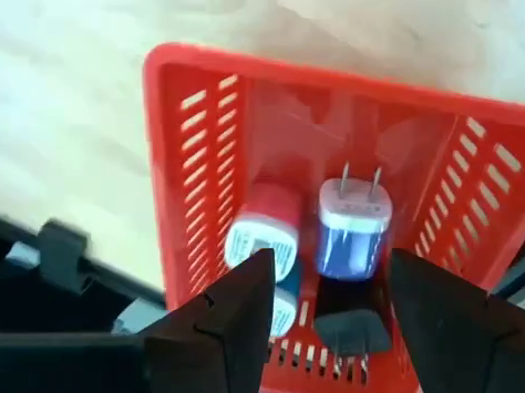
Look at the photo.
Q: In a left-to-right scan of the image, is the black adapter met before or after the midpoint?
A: After.
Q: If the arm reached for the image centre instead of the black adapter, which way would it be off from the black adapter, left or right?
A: Left.
